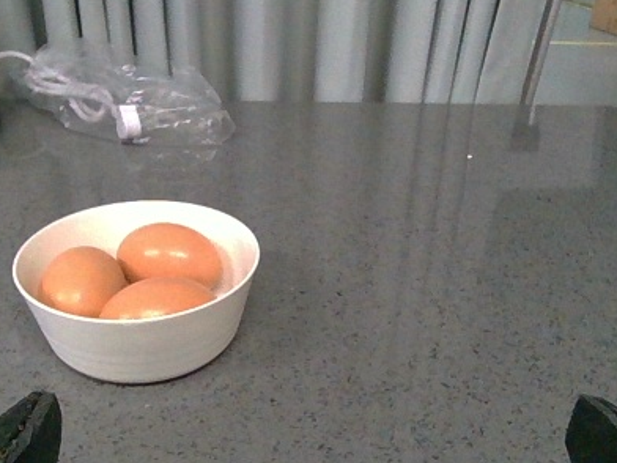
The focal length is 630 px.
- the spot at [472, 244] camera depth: 432 millimetres
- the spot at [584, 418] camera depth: 99 millimetres
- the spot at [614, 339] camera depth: 341 millimetres
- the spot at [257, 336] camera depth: 325 millimetres
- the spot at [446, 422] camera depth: 277 millimetres
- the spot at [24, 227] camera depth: 422 millimetres
